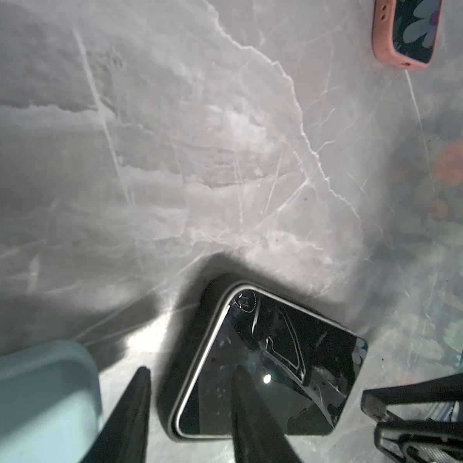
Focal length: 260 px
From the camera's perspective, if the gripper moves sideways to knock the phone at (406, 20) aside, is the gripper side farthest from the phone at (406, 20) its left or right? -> left
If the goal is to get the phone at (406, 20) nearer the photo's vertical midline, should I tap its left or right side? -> right
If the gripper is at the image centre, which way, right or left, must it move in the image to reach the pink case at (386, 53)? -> right
